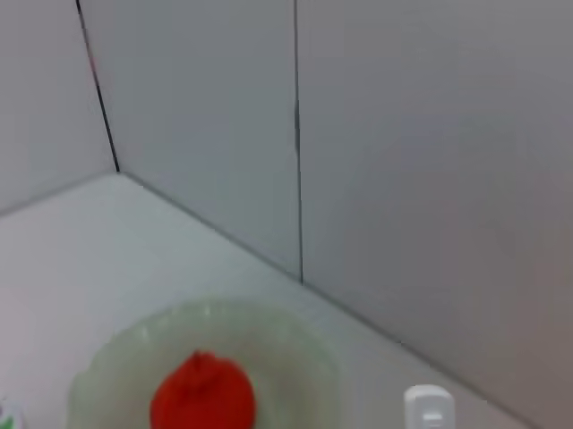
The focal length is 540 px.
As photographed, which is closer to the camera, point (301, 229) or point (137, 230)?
point (301, 229)

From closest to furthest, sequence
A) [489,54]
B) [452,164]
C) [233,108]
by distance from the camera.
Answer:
[489,54] → [452,164] → [233,108]

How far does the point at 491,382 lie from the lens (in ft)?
1.599

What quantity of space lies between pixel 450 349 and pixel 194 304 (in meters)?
0.243

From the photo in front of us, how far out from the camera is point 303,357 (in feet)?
1.596

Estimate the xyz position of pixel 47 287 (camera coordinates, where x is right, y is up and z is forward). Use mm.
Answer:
(-282, -82, 629)

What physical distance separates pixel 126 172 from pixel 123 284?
26.7 cm

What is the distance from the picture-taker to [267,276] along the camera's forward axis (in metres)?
0.632

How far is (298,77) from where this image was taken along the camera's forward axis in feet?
1.631

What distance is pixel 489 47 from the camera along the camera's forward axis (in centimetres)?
35.8

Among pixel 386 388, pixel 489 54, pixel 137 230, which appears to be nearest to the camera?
pixel 489 54

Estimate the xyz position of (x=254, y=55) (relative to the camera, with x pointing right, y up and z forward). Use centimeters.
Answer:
(-3.6, 15.4, 52.4)

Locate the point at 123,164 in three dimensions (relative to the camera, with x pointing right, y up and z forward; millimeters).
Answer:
(-262, 80, 844)

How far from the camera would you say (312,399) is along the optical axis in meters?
0.472

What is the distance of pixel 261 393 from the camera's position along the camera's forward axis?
486mm

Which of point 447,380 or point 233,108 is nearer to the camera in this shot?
point 447,380

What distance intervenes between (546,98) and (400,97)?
4.35 inches

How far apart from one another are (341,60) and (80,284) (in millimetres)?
397

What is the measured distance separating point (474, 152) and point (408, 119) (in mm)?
59

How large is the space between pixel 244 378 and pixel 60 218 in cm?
42.4

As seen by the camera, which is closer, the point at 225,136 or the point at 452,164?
the point at 452,164

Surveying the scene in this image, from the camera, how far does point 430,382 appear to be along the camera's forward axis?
1.657 ft

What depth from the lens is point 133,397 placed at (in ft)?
1.537
